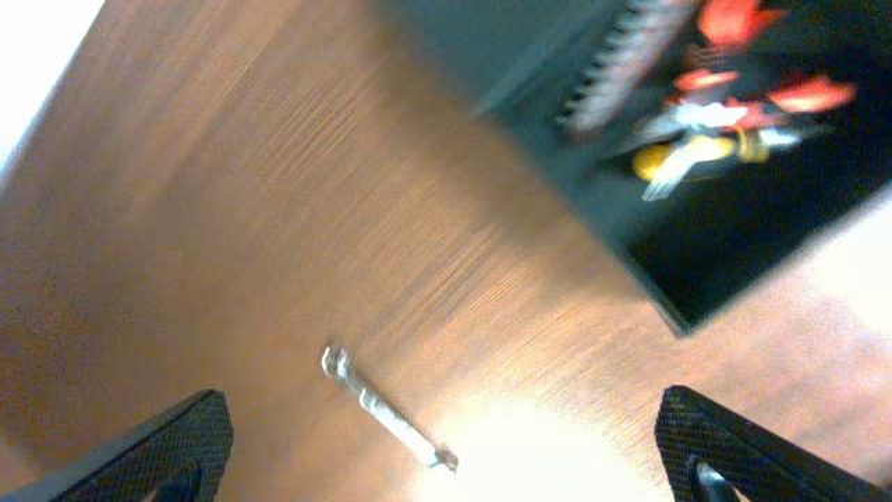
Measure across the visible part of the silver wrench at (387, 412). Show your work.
Actual size ≈ 15.0 cm
Opposite edges: (325, 352), (442, 465)
Apparent size = √((442 - 325)² + (465 - 352)²) = 163 px
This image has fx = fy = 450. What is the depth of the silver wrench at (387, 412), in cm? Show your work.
Distance from the camera = focal length × actual size / apparent size = 450 × 15.0 / 163 = 41.4 cm
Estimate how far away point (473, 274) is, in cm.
37.7
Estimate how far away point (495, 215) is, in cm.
36.3
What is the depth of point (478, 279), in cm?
37.6
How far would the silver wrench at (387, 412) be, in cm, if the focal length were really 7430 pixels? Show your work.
Distance from the camera = focal length × actual size / apparent size = 7430 × 15.0 / 163 = 683.7 cm
